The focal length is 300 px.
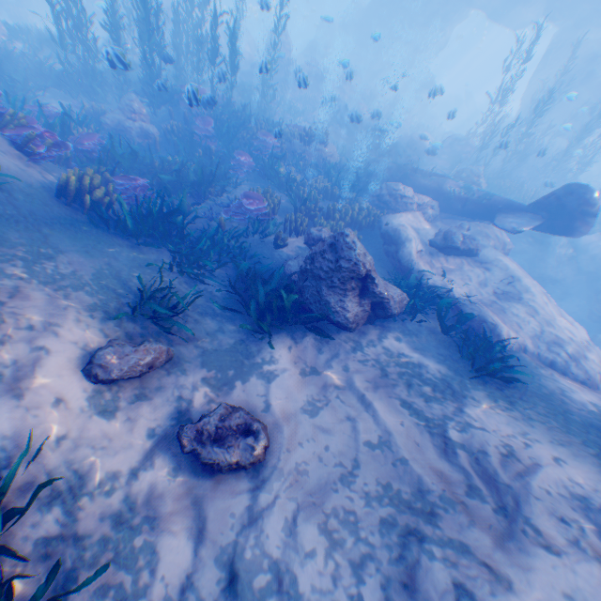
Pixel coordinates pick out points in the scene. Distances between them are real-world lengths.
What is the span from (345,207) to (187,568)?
34.5 feet

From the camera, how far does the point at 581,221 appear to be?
1041cm

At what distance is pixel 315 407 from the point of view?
532 cm

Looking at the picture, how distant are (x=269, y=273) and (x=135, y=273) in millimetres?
3060

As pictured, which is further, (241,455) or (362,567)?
(241,455)

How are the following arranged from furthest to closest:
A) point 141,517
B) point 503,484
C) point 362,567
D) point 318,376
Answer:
1. point 318,376
2. point 503,484
3. point 141,517
4. point 362,567

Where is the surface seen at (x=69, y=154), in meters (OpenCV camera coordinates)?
(-6.91, -4.38, 9.01)

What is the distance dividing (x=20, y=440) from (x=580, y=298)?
23.6 m

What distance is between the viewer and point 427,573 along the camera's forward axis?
3260 millimetres

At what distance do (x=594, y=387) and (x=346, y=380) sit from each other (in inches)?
253

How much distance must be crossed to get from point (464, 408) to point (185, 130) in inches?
567

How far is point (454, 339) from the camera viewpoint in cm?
760

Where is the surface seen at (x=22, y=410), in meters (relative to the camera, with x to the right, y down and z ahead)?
(-3.41, 1.35, 3.68)

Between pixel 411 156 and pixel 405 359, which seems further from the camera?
pixel 411 156

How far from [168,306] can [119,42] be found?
527 inches

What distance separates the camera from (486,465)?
4266mm

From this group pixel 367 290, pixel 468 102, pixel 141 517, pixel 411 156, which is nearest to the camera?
pixel 141 517

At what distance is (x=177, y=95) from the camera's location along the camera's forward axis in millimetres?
14078

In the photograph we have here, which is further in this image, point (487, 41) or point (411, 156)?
point (487, 41)

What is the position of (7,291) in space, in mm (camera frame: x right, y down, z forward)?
(-4395, -134, 4500)

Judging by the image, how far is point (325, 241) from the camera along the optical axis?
683cm

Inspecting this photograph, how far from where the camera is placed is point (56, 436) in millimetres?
3805

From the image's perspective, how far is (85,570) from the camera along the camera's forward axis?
3.29 m
